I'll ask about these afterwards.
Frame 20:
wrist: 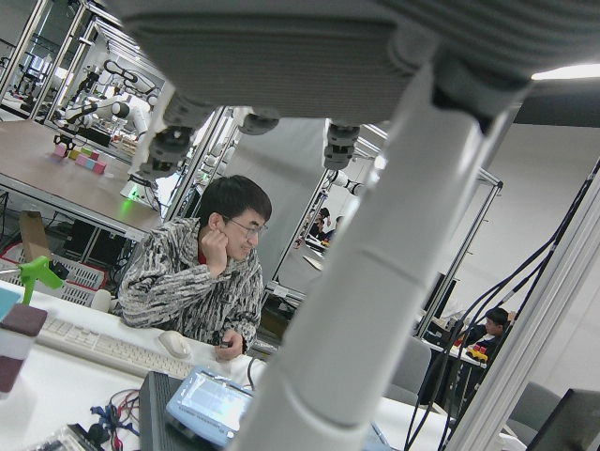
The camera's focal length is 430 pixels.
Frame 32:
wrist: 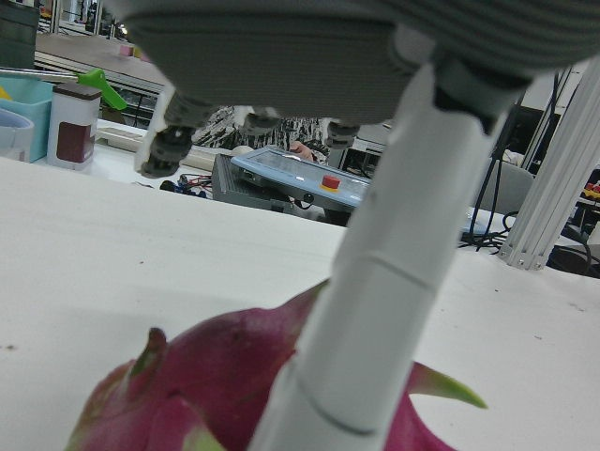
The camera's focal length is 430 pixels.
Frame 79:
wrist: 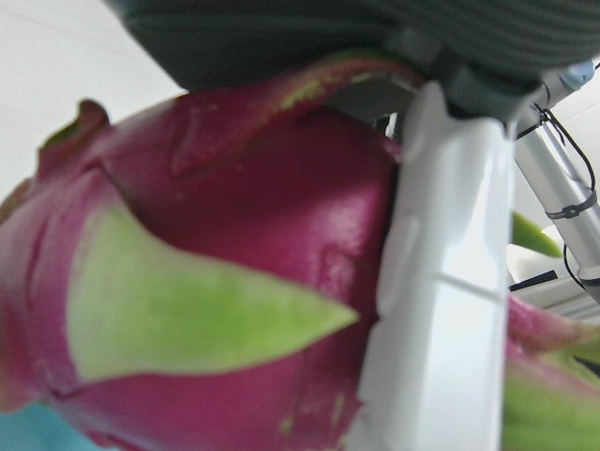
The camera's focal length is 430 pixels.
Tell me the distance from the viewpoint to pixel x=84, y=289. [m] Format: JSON {"result_m": 0.079}
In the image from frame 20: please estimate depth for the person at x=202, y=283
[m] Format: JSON {"result_m": 1.264}
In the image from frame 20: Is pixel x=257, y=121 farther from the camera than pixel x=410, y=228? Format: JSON {"result": true}
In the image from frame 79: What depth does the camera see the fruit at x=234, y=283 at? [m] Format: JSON {"result_m": 0.074}
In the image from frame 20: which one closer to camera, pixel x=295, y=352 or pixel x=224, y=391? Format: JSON {"result": "pixel x=295, y=352"}
